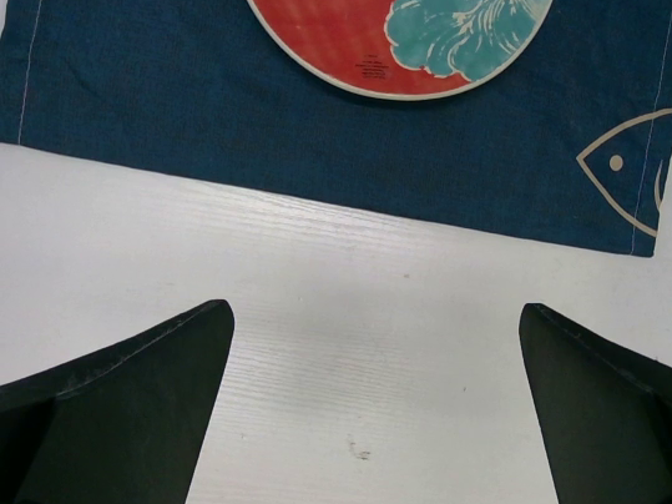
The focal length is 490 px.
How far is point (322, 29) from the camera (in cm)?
30.7
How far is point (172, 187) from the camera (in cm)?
31.4
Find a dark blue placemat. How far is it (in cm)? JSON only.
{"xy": [140, 61], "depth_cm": 30.6}
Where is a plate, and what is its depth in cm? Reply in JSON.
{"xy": [400, 24], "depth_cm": 31.8}
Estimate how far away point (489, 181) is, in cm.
34.2
